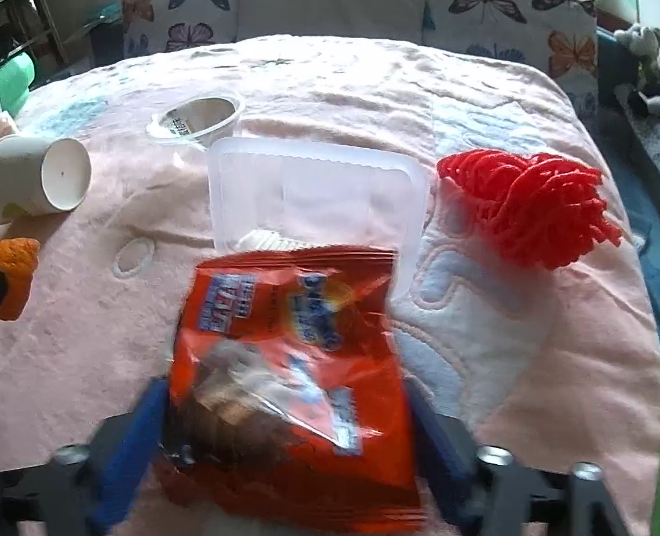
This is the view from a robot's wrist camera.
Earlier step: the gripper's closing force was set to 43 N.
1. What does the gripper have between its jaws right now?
It has a shiny orange-red packet between its jaws.
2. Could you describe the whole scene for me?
Several items are spread over a soft pink and pale blue blanket, including a see-through plastic container, cups and a bright red mesh-like bundle. A gripper is in the foreground with a shiny packet between its jaws. Fabric with a butterfly pattern is visible at the back.
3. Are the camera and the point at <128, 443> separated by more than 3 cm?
Yes
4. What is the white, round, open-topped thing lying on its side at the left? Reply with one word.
Cup
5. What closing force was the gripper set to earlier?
The gripper's closing force was set to 43 N.
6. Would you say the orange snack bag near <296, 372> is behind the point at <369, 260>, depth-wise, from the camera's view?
No
